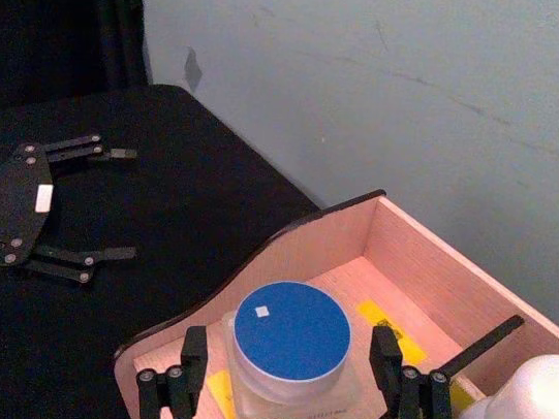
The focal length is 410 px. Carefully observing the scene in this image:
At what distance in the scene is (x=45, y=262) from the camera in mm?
235

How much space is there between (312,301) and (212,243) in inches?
9.69

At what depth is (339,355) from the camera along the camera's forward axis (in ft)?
0.567

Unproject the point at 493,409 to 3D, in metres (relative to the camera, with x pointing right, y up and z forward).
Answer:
(0.064, -0.060, 0.123)

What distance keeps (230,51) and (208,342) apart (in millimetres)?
435

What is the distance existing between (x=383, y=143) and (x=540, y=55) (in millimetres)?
148

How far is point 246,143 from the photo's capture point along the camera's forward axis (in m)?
0.589

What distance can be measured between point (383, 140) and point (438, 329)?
0.184 metres

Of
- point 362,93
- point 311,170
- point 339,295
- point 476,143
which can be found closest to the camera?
point 339,295

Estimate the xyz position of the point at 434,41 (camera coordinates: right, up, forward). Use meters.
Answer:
(0.115, 0.125, 0.303)

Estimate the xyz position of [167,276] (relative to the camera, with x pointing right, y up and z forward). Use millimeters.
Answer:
(-106, -63, 384)

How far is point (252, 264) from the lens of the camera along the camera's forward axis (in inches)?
9.32

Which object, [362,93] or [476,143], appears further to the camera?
[362,93]

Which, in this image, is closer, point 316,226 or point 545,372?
point 545,372

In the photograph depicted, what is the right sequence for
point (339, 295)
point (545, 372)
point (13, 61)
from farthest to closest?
point (13, 61)
point (339, 295)
point (545, 372)

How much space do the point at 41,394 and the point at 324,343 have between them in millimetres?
231

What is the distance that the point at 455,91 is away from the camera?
0.302 m

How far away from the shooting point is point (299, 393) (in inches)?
6.58

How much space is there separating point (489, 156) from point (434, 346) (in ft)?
0.471

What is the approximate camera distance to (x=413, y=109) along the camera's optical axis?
1.110 ft

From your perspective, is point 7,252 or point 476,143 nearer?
point 7,252

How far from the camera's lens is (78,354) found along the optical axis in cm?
31.2

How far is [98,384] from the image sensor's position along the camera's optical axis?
29.5cm
